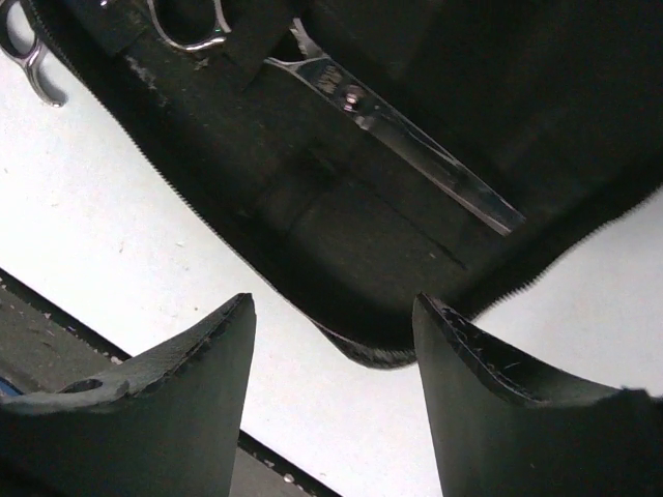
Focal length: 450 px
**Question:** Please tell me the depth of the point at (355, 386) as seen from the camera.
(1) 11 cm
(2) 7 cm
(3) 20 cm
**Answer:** 3

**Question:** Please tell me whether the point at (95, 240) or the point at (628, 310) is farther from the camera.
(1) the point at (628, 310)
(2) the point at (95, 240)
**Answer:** 2

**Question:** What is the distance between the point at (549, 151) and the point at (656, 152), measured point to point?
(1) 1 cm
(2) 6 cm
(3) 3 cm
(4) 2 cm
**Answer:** 3

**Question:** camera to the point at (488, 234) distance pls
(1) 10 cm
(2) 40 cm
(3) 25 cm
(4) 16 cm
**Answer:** 4

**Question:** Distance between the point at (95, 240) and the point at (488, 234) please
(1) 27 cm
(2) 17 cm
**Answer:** 2

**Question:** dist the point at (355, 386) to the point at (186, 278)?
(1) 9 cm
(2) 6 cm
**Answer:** 1

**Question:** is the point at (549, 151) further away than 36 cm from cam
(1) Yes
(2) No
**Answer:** 2

